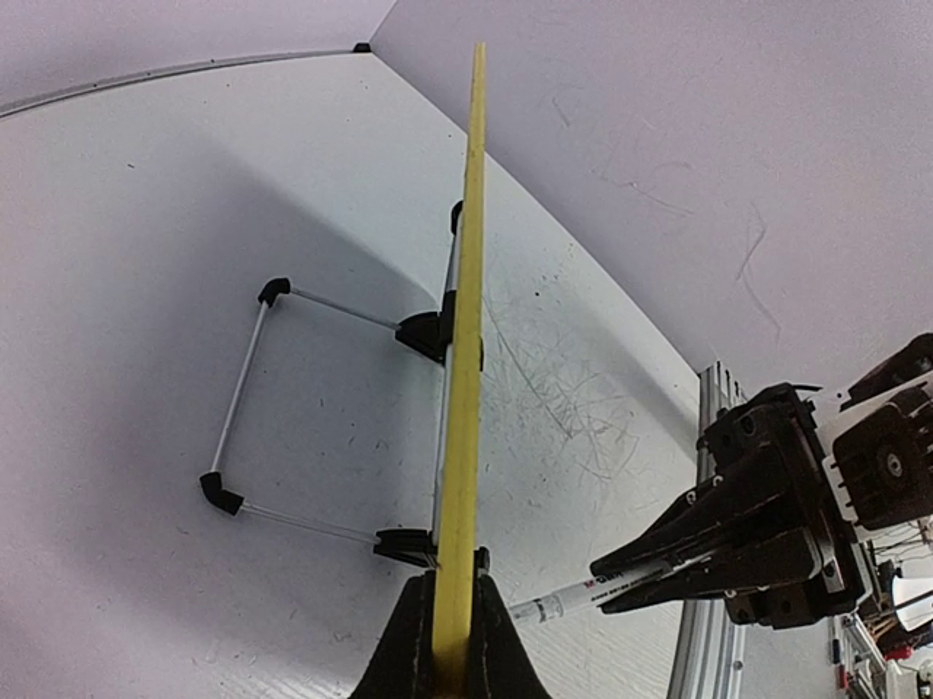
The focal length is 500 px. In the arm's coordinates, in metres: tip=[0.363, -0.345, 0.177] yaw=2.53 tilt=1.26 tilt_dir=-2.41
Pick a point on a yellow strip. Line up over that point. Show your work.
Yellow strip: at (461, 465)
Where the gripper would land: (255, 644)
Offset right in the picture: about -0.013 m (measured parallel to the ground, though from here the point appears right of the landing spot)
Offset up in the picture: about 0.017 m
Picture right, in the arm's axes = (cos(yaw), sin(yaw)) = (cos(2.53), sin(2.53)) = (-0.819, 0.574)
Picture up, in the arm's axes = (-sin(yaw), cos(yaw)) = (-0.574, -0.819)
Move = offset right * picture right + offset up * picture up = -0.013 * (-0.819, 0.574) + 0.017 * (-0.574, -0.819) = (0.001, -0.021) m
Target = tip + move = (0.363, -0.345) + (0.001, -0.021) = (0.364, -0.366) m
Length of the move = sqrt(0.001^2 + (-0.021)^2) = 0.021 m
Already lined up (within 0.02 m)? 0.021 >= 0.02, so no
